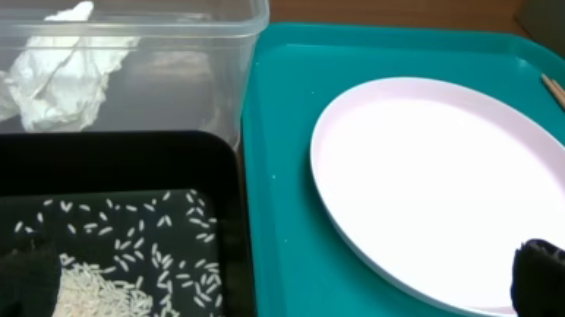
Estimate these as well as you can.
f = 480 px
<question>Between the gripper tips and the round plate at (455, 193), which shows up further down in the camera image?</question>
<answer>The gripper tips</answer>
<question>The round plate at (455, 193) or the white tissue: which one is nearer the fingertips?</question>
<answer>The white tissue</answer>
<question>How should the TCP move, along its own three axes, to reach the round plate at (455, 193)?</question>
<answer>11.1 cm right, 12.7 cm down and 18.1 cm forward</answer>
